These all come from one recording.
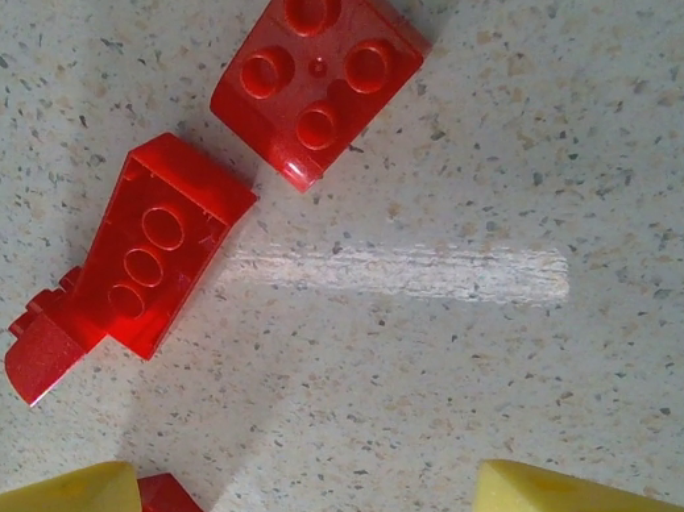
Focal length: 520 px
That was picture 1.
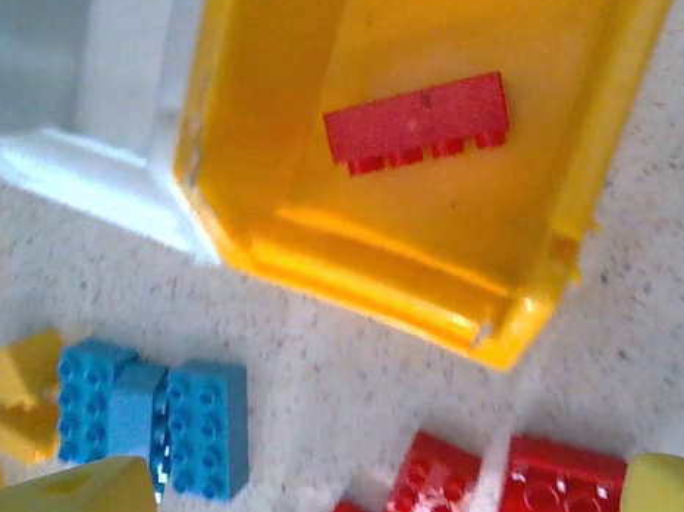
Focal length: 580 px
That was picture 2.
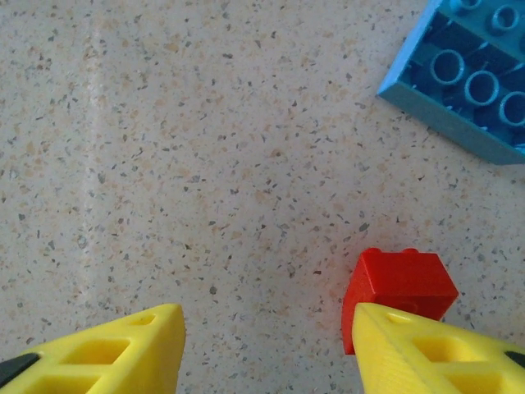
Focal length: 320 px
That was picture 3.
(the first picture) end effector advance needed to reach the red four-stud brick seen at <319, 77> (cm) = 4.8
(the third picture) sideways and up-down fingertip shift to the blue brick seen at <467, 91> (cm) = 7.6 right / 5.6 up
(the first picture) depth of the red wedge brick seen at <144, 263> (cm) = 14.8
